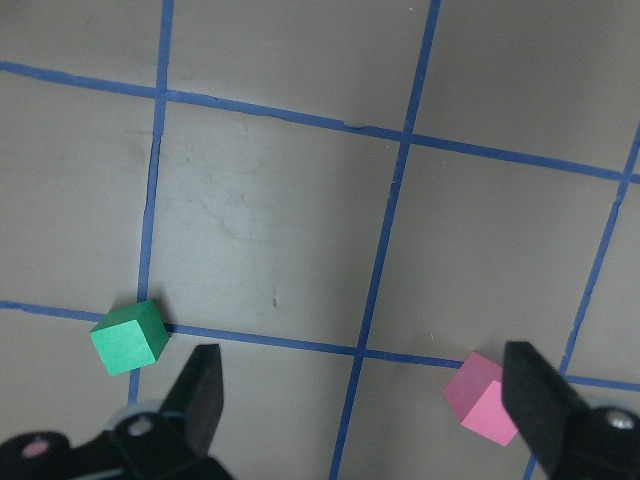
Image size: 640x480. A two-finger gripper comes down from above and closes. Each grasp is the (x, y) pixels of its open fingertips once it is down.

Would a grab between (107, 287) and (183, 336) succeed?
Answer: No

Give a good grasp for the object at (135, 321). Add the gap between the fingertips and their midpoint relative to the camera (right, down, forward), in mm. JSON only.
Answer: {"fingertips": [[97, 314], [167, 352]], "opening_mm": 78, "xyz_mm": [-198, 97, 474]}

